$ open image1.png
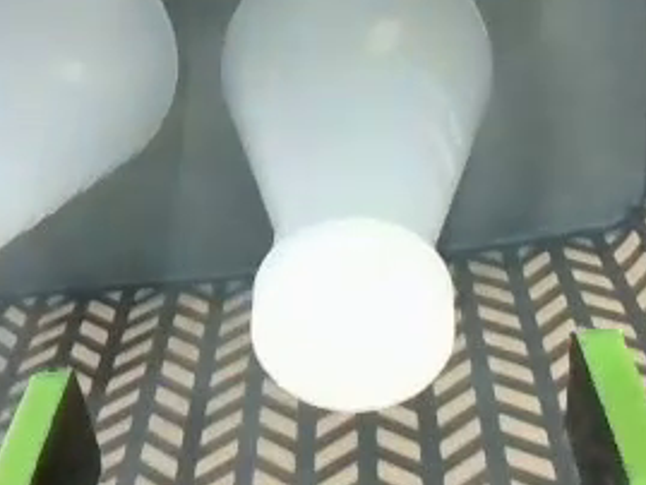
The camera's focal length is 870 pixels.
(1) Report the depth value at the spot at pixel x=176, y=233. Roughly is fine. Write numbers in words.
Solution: Three hundred thirteen millimetres
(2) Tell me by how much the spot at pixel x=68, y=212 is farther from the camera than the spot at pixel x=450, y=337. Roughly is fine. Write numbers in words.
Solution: One hundred forty-five millimetres
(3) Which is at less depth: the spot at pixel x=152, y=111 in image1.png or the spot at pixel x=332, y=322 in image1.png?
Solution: The spot at pixel x=332, y=322 in image1.png
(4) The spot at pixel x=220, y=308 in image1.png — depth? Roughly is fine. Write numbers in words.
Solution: Three hundred eight millimetres
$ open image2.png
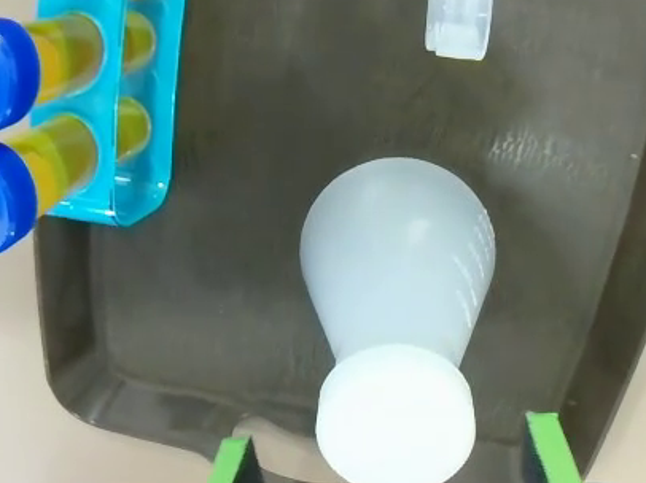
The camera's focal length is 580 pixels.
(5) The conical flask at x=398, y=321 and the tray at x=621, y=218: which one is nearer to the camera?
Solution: The conical flask
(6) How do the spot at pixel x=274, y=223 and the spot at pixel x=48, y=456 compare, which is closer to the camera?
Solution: The spot at pixel x=274, y=223
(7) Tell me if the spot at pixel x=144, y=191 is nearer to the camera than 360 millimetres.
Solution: Yes
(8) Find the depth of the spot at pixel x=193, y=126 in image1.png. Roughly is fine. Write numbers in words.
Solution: Two hundred ninety millimetres
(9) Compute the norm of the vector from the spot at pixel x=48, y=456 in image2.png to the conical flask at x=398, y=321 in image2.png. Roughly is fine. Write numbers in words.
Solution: Two hundred ninety-five millimetres
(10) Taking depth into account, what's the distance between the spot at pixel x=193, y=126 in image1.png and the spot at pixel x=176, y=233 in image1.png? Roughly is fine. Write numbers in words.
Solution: Forty-four millimetres
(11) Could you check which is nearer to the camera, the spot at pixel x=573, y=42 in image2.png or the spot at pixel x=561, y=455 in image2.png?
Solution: The spot at pixel x=561, y=455 in image2.png
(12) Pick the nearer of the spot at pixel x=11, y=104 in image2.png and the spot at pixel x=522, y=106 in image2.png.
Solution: The spot at pixel x=11, y=104 in image2.png
